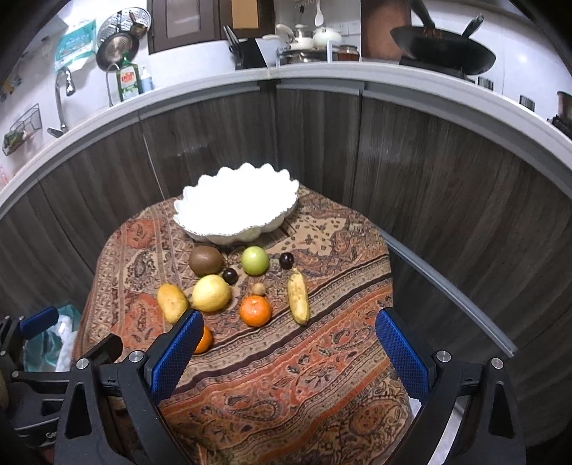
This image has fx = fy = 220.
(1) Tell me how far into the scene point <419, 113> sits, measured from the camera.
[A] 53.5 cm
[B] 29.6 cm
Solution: [B]
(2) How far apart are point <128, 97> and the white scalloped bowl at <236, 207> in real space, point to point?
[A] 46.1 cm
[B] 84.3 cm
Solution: [B]
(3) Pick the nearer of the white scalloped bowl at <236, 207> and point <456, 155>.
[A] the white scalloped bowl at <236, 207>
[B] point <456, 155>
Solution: [B]
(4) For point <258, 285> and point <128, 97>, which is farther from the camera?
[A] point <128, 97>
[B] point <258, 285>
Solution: [A]
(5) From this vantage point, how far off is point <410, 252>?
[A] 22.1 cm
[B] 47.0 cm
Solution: [B]
